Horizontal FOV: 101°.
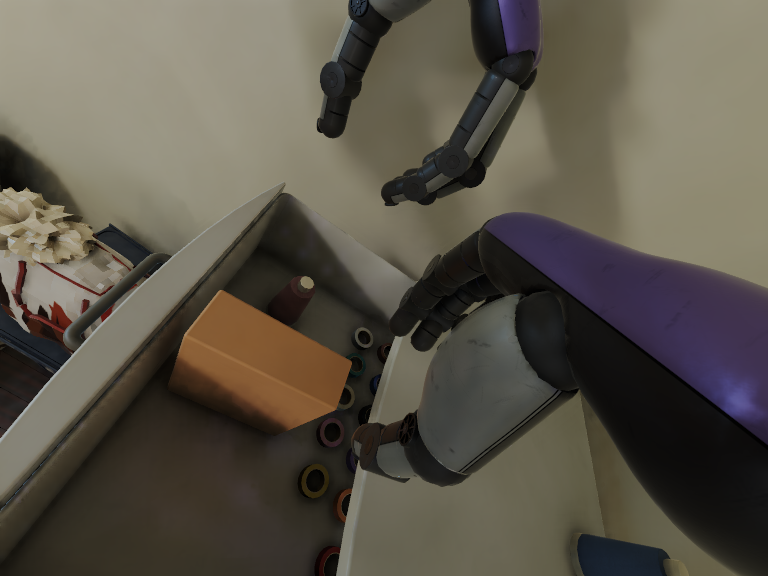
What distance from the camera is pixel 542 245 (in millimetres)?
139

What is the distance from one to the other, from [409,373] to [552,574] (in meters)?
0.303

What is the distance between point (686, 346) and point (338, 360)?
12.26 inches

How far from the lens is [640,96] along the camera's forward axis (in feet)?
1.395

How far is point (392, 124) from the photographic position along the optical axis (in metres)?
0.557

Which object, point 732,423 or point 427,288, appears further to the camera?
point 427,288

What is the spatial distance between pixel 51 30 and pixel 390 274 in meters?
0.885

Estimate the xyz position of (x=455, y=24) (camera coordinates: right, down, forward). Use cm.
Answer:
(9.9, -36.6, 44.2)

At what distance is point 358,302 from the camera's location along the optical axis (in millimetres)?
647

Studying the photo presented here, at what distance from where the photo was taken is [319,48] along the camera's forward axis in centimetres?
51.9

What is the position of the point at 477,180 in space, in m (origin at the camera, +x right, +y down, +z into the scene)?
(0.093, -0.107, 0.316)

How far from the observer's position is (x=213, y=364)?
312 mm

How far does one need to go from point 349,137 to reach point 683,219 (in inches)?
22.52

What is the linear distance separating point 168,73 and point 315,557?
0.889 metres

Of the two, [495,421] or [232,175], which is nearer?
[495,421]

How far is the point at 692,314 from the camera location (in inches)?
3.09

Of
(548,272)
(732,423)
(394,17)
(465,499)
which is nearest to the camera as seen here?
(732,423)

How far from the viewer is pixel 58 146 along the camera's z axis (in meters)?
0.909

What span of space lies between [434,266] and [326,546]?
0.426m

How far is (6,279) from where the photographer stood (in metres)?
0.671

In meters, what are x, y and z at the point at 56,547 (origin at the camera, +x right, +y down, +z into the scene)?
(-0.321, 0.254, 0.312)

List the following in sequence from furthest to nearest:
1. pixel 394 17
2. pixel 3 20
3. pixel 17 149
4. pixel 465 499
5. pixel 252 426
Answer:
pixel 17 149 > pixel 3 20 > pixel 252 426 > pixel 465 499 > pixel 394 17

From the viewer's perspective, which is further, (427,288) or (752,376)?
(427,288)
